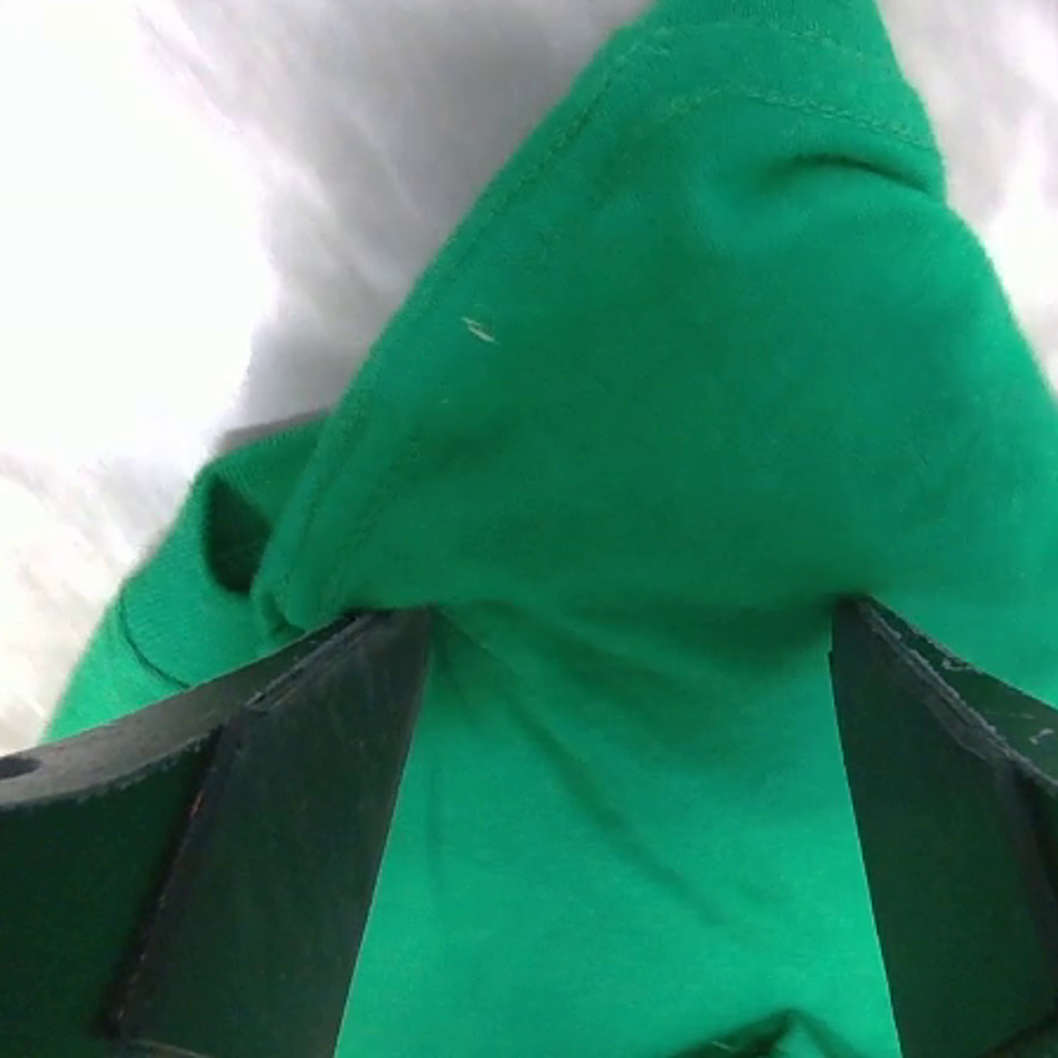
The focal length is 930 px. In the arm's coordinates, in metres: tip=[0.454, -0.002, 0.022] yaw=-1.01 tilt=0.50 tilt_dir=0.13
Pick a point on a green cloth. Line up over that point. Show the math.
Green cloth: pixel (708, 385)
Spot straight below the gripper: (624, 608)
Error right in the picture ≈ 0.013 m
Error up in the picture ≈ 0.037 m
Picture right, in the arm's axes = (cos(yaw), sin(yaw)) = (cos(-1.01), sin(-1.01)) = (0.532, -0.847)
Picture up, in the arm's axes = (-sin(yaw), cos(yaw)) = (0.847, 0.532)
Move = error right × picture right + error up × picture up = 0.013 × (0.532, -0.847) + 0.037 × (0.847, 0.532) = (0.038, 0.009) m
Goal = tip + move = (0.454, -0.002) + (0.038, 0.009) = (0.492, 0.007) m
Distance to move = √(0.038² + 0.009²) = 0.039 m
Lined up to begin with (within 0.02 m)? 0.039 ≥ 0.02, so no
